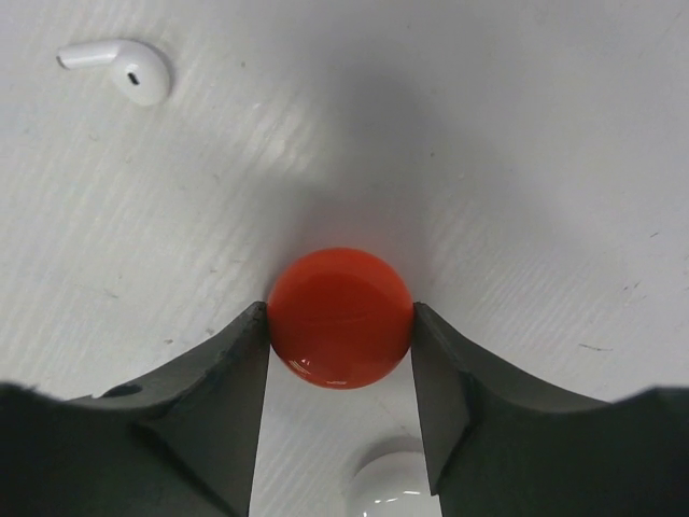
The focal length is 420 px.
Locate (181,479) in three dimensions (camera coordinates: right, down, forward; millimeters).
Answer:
(-27, 36, 68)

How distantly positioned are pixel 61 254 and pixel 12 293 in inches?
1.02

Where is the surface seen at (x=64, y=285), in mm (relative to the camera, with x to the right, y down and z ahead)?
(-103, 9, 151)

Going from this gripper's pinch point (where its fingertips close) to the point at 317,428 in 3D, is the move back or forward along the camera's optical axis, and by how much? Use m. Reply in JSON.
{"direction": "forward", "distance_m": 0.021}

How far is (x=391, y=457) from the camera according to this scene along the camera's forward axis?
167 mm

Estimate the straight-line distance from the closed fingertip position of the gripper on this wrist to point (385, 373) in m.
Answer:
0.026

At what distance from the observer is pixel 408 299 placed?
13.7 cm

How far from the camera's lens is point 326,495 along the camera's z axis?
18.1 centimetres

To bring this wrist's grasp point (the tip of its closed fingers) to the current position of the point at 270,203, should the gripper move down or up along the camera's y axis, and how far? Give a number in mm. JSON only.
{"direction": "up", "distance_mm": 37}

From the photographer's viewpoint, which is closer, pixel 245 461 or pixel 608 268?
pixel 245 461

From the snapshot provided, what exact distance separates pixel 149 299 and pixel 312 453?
0.298ft

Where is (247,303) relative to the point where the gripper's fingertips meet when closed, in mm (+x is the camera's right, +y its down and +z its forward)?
(-35, -2, 4)

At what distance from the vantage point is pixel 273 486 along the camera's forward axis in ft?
0.589

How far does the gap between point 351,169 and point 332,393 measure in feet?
0.285

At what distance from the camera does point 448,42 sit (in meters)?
0.128

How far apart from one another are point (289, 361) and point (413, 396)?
0.192 feet

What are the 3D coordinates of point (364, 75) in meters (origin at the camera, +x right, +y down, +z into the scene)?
(0.006, -0.058, 0.131)

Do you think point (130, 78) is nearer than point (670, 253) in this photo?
Yes

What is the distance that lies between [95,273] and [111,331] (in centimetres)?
2.3

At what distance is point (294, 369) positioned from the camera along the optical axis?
138mm

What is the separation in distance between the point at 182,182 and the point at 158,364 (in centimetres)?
7.2

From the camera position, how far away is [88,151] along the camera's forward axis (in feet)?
0.449

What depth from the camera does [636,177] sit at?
140 mm

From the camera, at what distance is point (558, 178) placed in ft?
0.461
